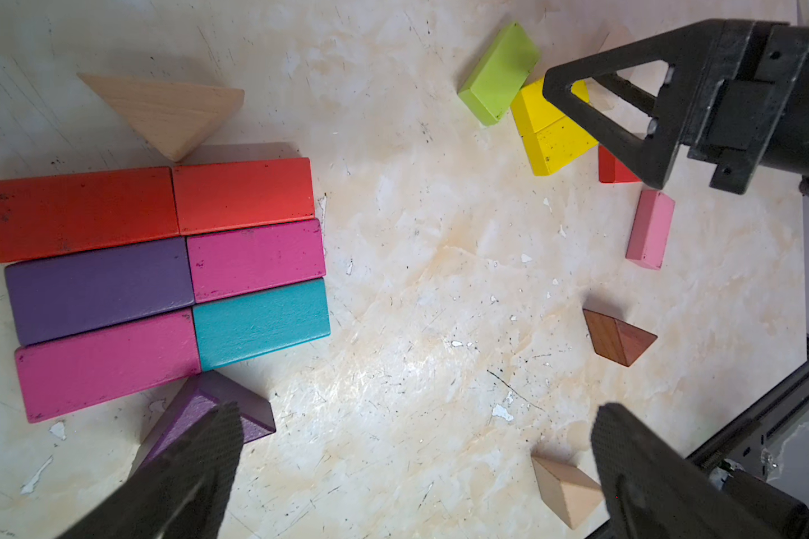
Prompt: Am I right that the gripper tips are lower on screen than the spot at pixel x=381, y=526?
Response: No.

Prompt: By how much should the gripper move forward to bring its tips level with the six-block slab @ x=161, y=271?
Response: Approx. 7.2 centimetres.

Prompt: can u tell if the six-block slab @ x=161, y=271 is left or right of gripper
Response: Going by the photo, left.

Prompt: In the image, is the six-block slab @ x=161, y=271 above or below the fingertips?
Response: In the image, the six-block slab @ x=161, y=271 is above the fingertips.

